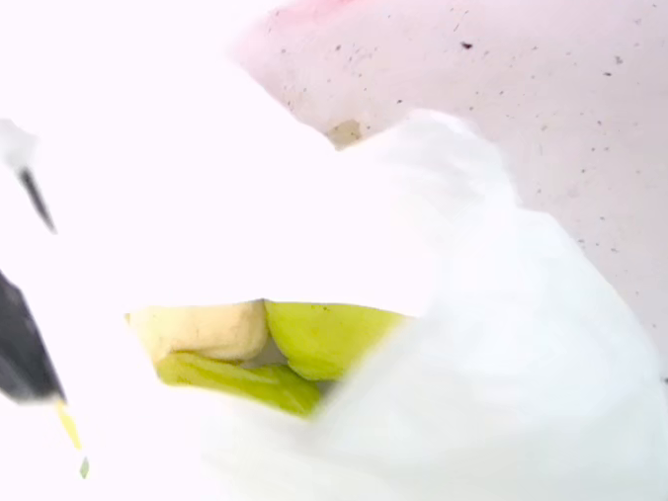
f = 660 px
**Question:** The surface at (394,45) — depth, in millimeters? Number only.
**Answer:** 369

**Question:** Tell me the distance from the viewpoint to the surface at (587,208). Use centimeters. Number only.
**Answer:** 34.0

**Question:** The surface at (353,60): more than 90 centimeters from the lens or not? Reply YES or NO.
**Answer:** NO

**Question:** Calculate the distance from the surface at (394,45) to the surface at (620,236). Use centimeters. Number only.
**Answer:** 13.5

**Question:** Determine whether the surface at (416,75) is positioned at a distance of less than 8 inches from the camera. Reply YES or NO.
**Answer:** NO

